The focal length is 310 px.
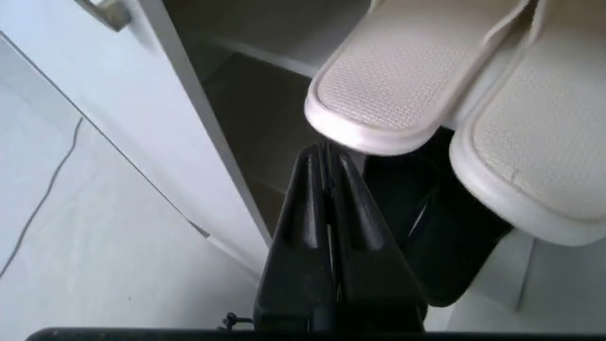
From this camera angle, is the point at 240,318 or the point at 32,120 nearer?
the point at 240,318

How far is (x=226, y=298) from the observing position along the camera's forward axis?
72.5cm

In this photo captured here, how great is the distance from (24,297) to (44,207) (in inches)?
10.54

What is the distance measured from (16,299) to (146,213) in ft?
1.23

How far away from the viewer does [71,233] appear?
88.0 cm

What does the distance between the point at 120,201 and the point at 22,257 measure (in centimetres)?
29.5

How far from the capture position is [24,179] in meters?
1.02

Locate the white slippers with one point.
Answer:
(416, 85)

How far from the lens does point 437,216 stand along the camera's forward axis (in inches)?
14.80

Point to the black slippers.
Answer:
[445, 218]

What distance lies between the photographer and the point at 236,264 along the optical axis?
2.485 feet

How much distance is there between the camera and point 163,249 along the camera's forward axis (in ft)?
2.67

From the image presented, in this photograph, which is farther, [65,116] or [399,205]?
[65,116]

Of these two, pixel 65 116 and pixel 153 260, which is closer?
pixel 153 260

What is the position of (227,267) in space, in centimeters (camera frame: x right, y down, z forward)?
(-17.6, 23.7, 74.8)

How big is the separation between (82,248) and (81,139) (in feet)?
1.44

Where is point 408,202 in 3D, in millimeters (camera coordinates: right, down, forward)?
(135, 40, 383)

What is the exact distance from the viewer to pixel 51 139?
111.4cm

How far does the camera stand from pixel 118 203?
91.6cm
